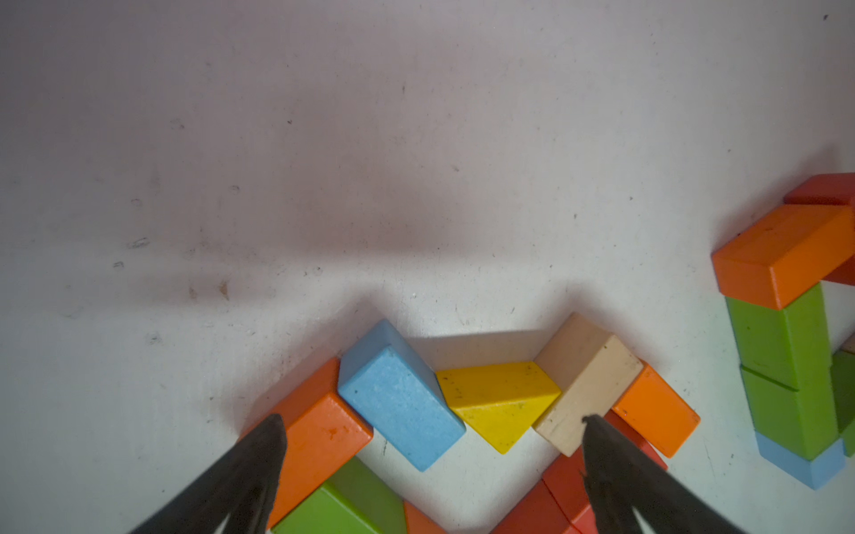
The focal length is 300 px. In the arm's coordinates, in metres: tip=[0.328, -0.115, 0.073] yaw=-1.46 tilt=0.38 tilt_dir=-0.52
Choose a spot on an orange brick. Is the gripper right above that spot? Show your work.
Orange brick: pixel (776, 260)
Spot straight below the gripper: (410, 375)
Offset right in the image ≈ 0.201 m
Offset up in the image ≈ 0.040 m
Image right, in the arm's axes = (cos(yaw), sin(yaw)) = (cos(-1.46), sin(-1.46)) = (0.111, -0.994)
Image up, in the arm's axes = (-sin(yaw), cos(yaw)) = (0.994, 0.111)
Move = offset right × image right + offset up × image up = 0.201 × (0.111, -0.994) + 0.040 × (0.994, 0.111) = (0.062, -0.195) m
Goal = tip + move = (0.328, -0.115) + (0.062, -0.195) = (0.390, -0.310) m
Distance to move = √(0.062² + (-0.195)²) = 0.205 m
Lined up (within 0.02 m)? 0.205 ≥ 0.02, so no
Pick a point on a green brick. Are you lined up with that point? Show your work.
Green brick: pixel (782, 338)
Spot straight below the gripper: (410, 375)
Offset right in the image ≈ 0.226 m
Offset up in the image ≈ -0.006 m, after correcting for the viewing angle (in raw pixels, the point is above the landing spot)
Image right, in the arm's axes = (cos(yaw), sin(yaw)) = (cos(-1.46), sin(-1.46)) = (0.111, -0.994)
Image up, in the arm's axes = (-sin(yaw), cos(yaw)) = (0.994, 0.111)
Move = offset right × image right + offset up × image up = 0.226 × (0.111, -0.994) + (-0.006) × (0.994, 0.111) = (0.019, -0.225) m
Goal = tip + move = (0.328, -0.115) + (0.019, -0.225) = (0.347, -0.340) m
Distance to move = √(0.019² + (-0.225)²) = 0.226 m
Lined up (within 0.02 m)? 0.226 ≥ 0.02, so no
